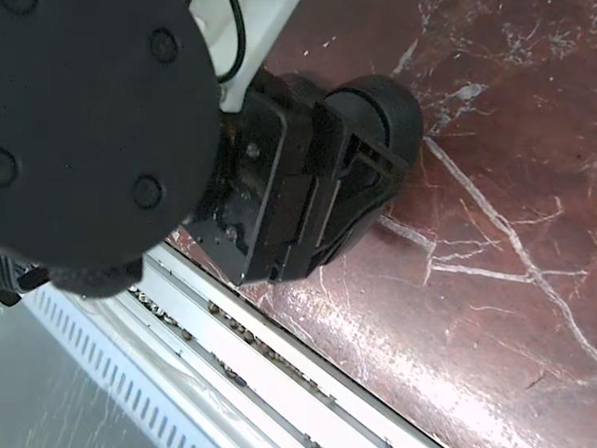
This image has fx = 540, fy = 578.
the spot at column 51, row 71 vs the spot at column 557, row 97 closest	The spot at column 51, row 71
the spot at column 430, row 104 vs the spot at column 191, row 406 closest	The spot at column 430, row 104
the spot at column 180, row 101 vs the spot at column 390, row 121 closest	The spot at column 180, row 101
3D dist the spot at column 180, row 101 to the spot at column 430, row 104	9.3 inches
camera range to the spot at column 1, row 327	21.6 inches
